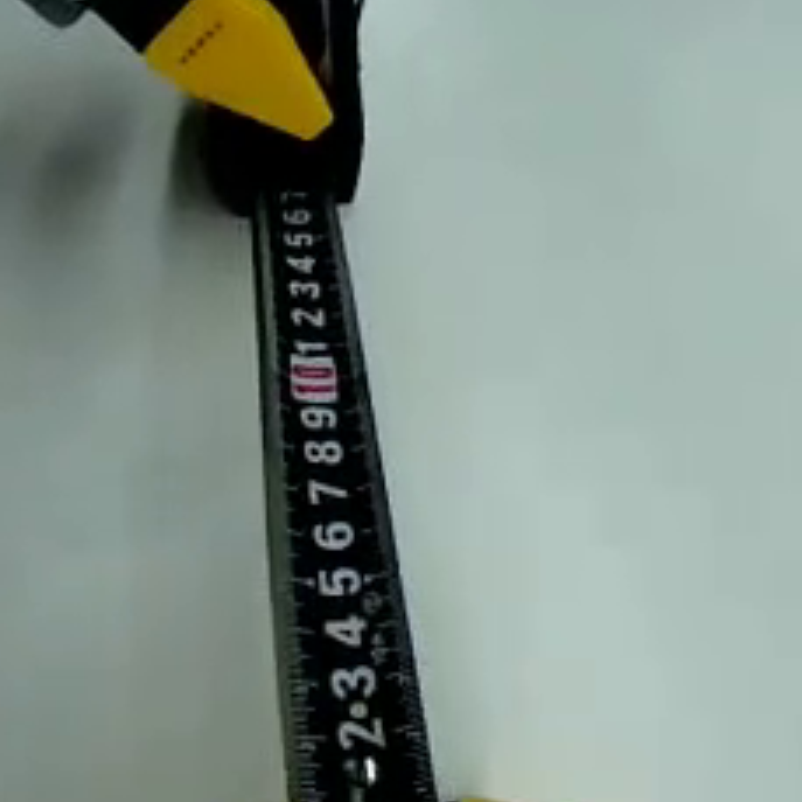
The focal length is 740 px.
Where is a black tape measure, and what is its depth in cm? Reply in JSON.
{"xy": [358, 765], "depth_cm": 11.4}
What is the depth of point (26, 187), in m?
0.234
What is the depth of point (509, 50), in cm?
27.3
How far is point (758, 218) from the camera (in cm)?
21.5
